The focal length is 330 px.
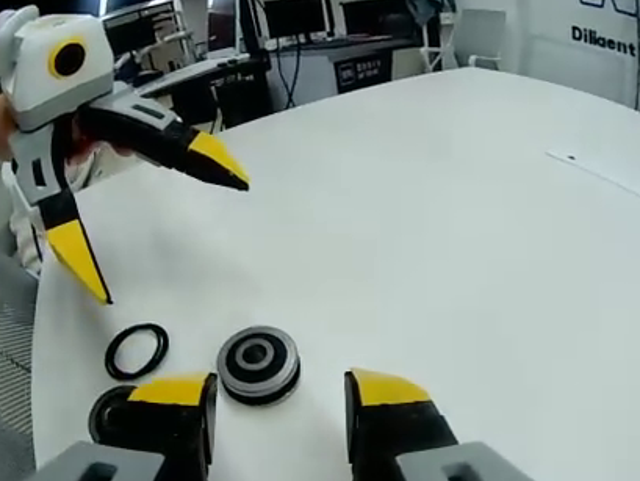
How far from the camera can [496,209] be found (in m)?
0.270

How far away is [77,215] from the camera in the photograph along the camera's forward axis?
14.2 cm

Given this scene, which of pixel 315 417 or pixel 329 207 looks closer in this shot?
pixel 315 417

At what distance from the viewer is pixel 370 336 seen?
18.5cm

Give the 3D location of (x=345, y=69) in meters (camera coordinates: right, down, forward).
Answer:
(0.192, -1.086, 1.935)

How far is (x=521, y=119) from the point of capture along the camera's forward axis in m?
0.460

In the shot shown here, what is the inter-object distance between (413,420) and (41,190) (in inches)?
7.95

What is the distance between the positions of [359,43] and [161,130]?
7.129ft

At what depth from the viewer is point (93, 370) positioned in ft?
0.553

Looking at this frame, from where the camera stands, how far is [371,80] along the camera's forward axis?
2.059m

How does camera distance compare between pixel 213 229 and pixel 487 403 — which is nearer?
pixel 487 403

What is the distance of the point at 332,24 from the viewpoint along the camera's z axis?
3.403 meters

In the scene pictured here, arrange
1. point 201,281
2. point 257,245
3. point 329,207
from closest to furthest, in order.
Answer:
1. point 201,281
2. point 257,245
3. point 329,207

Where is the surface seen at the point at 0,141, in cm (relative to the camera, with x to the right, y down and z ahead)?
(-23.0, -6.9, 14.9)

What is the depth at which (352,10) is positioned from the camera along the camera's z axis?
111.29 inches

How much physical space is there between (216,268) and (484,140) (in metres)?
0.374

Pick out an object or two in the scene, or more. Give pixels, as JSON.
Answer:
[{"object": "loose rubber ring", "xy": [136, 350]}]

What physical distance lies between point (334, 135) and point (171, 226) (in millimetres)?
265
